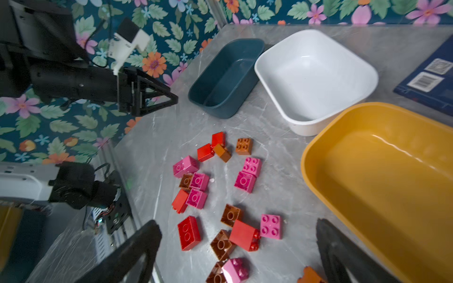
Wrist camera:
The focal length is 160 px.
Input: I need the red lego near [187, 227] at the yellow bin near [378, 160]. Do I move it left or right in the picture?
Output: right
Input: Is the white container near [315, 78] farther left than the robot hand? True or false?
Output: False.
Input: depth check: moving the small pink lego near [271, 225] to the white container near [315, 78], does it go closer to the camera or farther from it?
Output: farther
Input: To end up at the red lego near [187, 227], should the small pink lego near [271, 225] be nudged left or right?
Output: left
